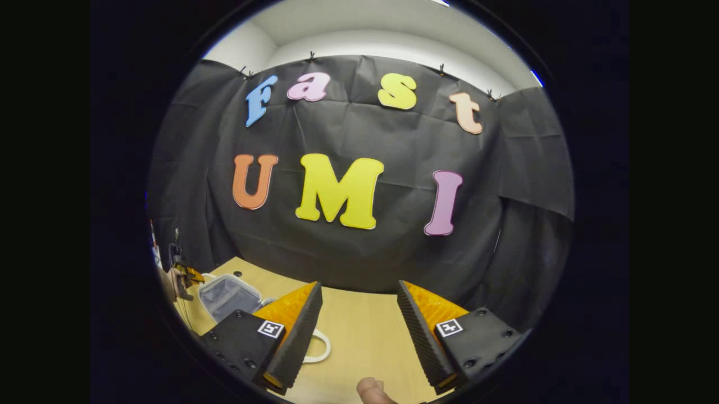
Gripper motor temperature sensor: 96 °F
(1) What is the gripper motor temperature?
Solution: The gripper motor temperature is 96 °F.
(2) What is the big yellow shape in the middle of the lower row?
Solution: It is a cut-out letter M.
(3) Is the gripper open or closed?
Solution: It is open.
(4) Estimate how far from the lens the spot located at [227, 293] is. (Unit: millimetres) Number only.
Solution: 477
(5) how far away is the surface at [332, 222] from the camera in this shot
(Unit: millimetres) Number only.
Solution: 709
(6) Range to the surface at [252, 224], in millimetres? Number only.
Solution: 765
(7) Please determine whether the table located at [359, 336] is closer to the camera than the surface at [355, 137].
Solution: Yes
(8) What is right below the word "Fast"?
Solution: The letters "UMI" are below it on the black cloth.
